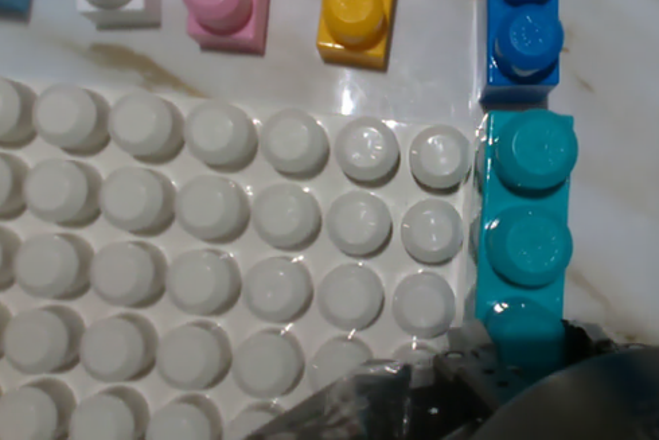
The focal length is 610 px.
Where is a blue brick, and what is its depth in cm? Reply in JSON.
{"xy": [523, 23], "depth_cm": 24.6}
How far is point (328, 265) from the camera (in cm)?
27.1
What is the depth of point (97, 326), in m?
0.26
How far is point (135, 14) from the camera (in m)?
0.28
